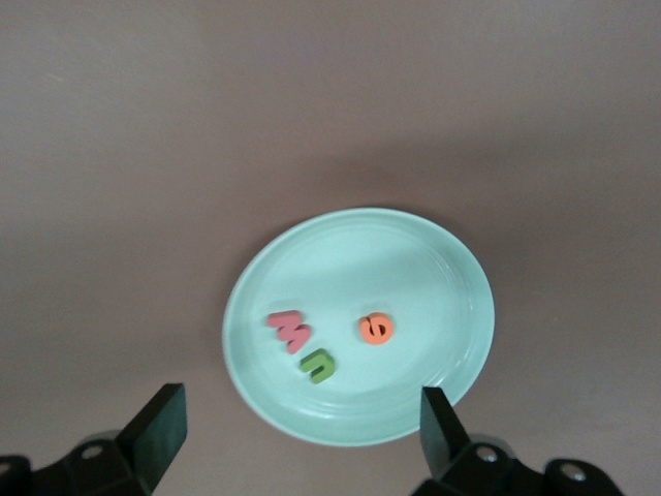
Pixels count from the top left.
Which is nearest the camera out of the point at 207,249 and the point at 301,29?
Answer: The point at 301,29.
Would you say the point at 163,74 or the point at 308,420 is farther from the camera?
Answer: The point at 308,420.
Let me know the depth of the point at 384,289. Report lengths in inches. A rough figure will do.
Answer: Roughly 12 inches.
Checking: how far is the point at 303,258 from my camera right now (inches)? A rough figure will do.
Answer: Roughly 11 inches.
